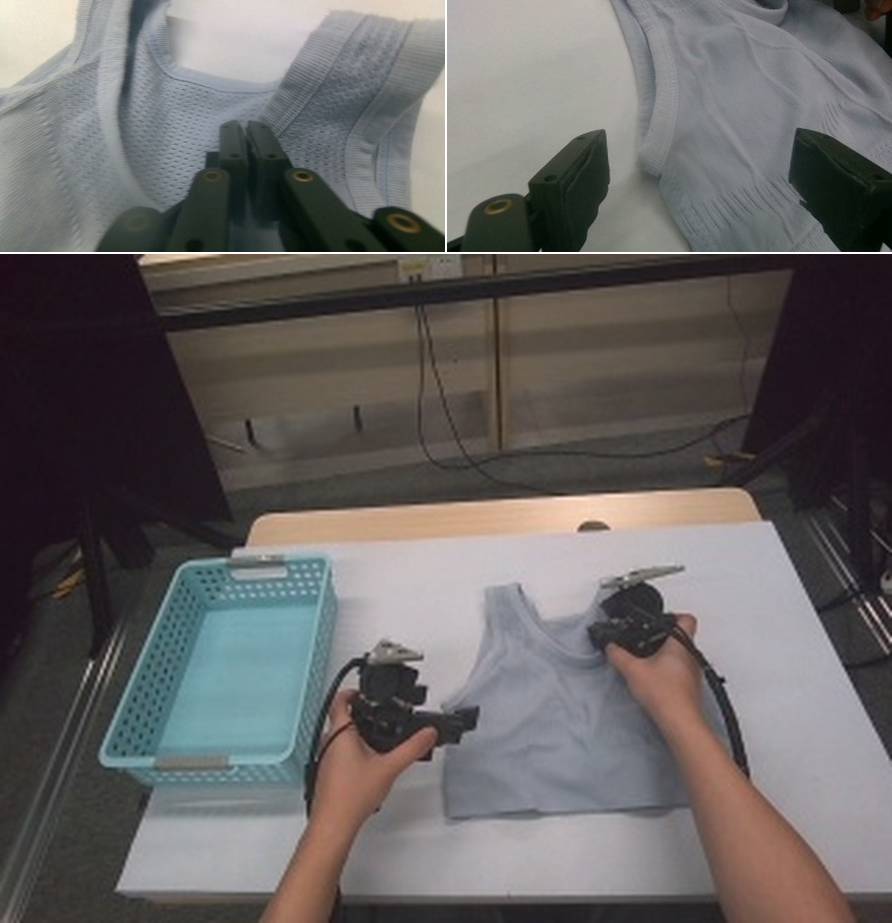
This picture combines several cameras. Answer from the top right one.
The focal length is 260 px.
The ribbed fabric at <755, 122> — depth (metres)?
=> 0.170
What is the distance between the camera and the spot at pixel <580, 177> (metres)?
=> 0.075
By what amount is the spot at pixel <755, 167> deeper than the spot at pixel <888, 211> (metres)?
=> 0.093
If I'm looking through this camera, how far away is the spot at pixel <762, 46> (metres)?
=> 0.198
If I'm looking through this camera, how far away is the spot at pixel <700, 84> (metres)?
=> 0.173
What distance is there between the spot at pixel <685, 230> and the ribbed fabric at <755, 122> (metres)?
=> 0.083
